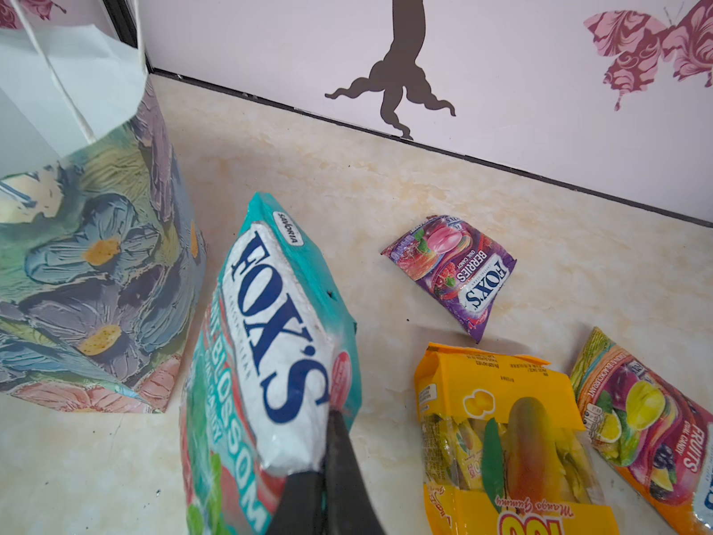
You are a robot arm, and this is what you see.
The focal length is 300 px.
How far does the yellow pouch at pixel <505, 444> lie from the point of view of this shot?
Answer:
28.3 cm.
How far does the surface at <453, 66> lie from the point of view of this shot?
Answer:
51.4 cm.
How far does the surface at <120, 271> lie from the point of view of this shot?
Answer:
17.6 cm.
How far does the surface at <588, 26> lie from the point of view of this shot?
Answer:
44.3 cm.
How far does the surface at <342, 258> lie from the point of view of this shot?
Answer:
42.9 cm.
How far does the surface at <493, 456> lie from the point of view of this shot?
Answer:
27.6 cm.
